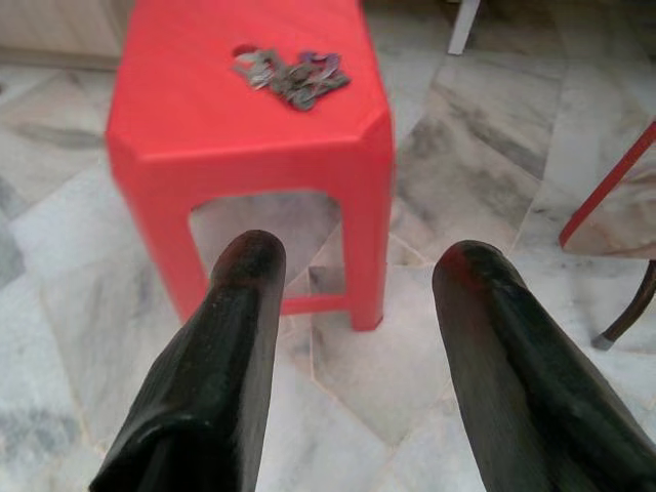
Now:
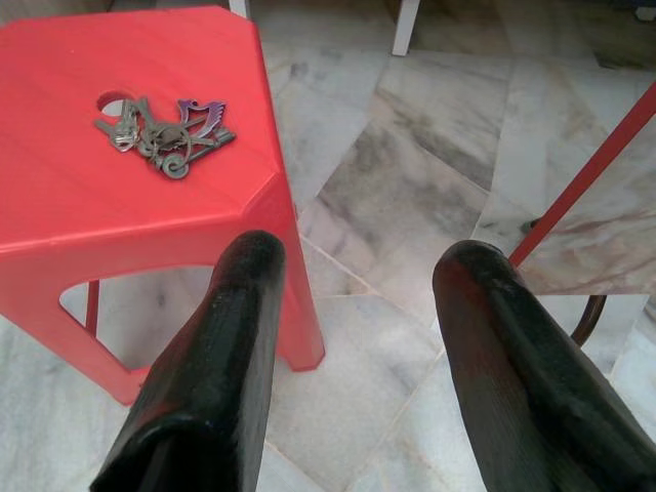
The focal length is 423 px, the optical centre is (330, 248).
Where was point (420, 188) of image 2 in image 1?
[474, 174]
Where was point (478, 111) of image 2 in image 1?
[530, 106]
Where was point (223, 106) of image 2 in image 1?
[339, 56]
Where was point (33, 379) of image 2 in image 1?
[120, 322]
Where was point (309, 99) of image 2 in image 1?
hidden
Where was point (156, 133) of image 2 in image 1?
[289, 72]
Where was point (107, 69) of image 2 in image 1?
[238, 28]
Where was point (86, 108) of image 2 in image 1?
[223, 56]
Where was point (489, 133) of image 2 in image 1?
[542, 127]
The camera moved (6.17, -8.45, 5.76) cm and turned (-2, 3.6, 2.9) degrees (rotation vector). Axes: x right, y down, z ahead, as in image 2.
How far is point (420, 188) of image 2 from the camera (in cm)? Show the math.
In image 1: (474, 174)
Lens distortion: small
Corrected for the turn = (474, 174) rotated by (2, -3.6, -2.9) degrees = (442, 154)
Parallax in y = 154 - 188 = -34 px
Pixels from centre = 154 - 248 = -94 px
Depth = (focal length × move down - pixels from centre × move ahead) / parallax = (423 × (-8.45) - (-94) × 5.76) / (-34) = (-3574.35 - (-541.44)) / (-34) = -3032.91 / (-34) = 89.2 cm
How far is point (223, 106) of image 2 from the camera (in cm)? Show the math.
In image 1: (339, 56)
Lens distortion: small
Corrected for the turn = (339, 56) rotated by (2, -3.6, -2.9) degrees = (302, 38)
Parallax in x = 302 - 223 = 79 px
Pixels from centre = 302 - 330 = -28 px
Depth = (focal length × move right - pixels from centre × move ahead) / parallax = (423 × 6.17 - (-28) × 5.76) / 79 = (2609.91 - (-161.28)) / 79 = 2771.19 / 79 = 35.1 cm
